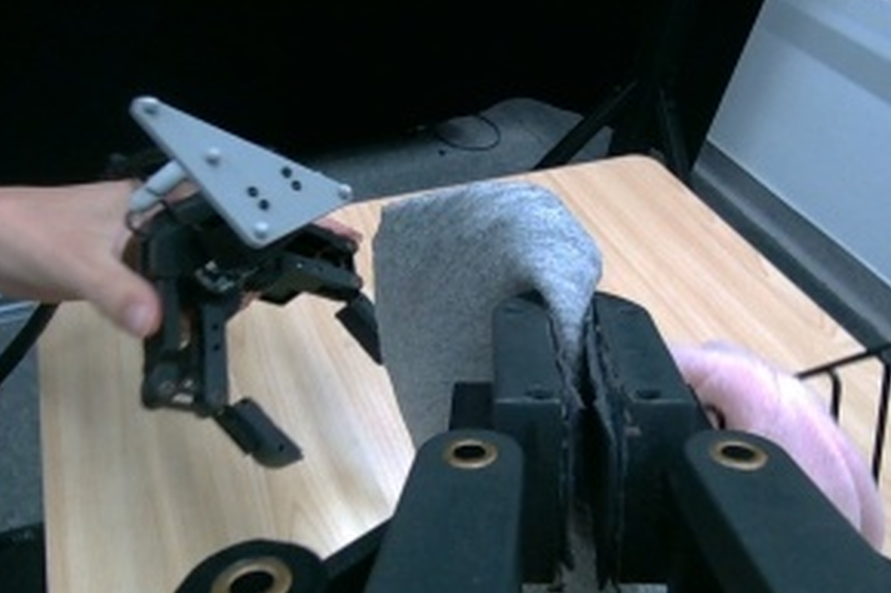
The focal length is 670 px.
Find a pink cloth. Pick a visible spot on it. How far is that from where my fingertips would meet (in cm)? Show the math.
Where the fingertips would meet: at (561, 355), depth ≈ 11.2 cm
Pink cloth: at (781, 419), depth ≈ 24.1 cm
Ahead = object depth − fingertip depth = 24.1 − 11.2 = 12.9 cm
Right of the fingertips ≈ 9.0 cm
Down from the fingertips ≈ 3.3 cm
Total distance = √(ahead² + right² + down²) = √(12.9² + 9.0² + 3.3²) = 16.1 cm
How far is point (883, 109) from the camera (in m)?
1.433
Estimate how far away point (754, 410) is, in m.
0.240
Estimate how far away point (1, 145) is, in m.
1.228
